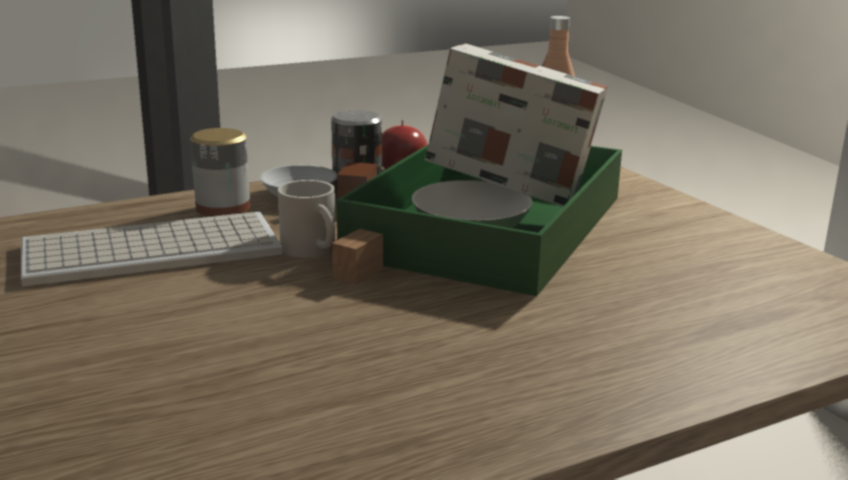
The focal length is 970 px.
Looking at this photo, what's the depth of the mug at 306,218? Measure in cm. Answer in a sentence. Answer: The distance from the camera to the mug at 306,218 comes out to 118 centimetres.
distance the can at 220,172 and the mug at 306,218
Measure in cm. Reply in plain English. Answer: Straight-line distance, the can at 220,172 to the mug at 306,218: 18 centimetres.
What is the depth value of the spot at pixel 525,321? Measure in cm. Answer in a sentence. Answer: The camera sees the spot at pixel 525,321 at a depth of 105 centimetres.
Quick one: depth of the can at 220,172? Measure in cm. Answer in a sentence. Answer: The can at 220,172 lies at roughly 129 centimetres from the camera.
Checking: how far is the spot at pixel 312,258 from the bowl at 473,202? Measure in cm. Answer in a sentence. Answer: The vector from the spot at pixel 312,258 to the bowl at 473,202 has a length of 26 centimetres.
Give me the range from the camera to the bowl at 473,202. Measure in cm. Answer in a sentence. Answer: The depth of the bowl at 473,202 is 134 centimetres.
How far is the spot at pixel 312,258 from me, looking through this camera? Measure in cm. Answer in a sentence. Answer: The camera is separated from the spot at pixel 312,258 by 120 centimetres.
